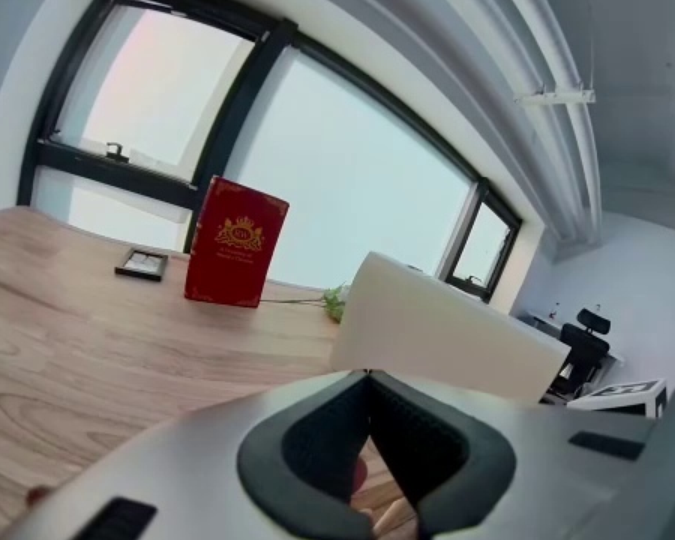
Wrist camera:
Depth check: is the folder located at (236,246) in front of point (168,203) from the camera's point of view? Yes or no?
Yes
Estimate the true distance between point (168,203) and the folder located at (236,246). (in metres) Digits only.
0.655
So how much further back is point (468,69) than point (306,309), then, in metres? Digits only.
0.180
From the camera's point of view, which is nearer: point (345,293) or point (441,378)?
point (441,378)
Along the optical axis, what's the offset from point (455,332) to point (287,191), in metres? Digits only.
0.856
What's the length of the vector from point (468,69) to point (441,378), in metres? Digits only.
1.454
